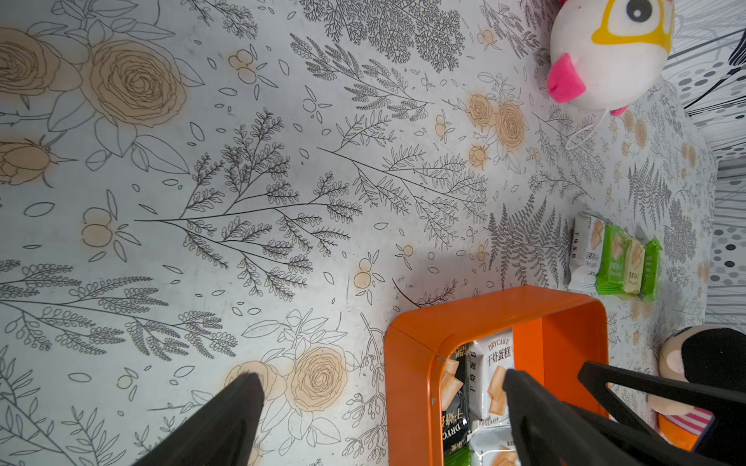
(1) remaining gripper advance to the white cookie packet located at 493,450?
Solution: 0.043 m.
(2) Lateral offset direction of the white cookie packet located at 493,450 relative to the TCP: left or right?
Solution: Right.
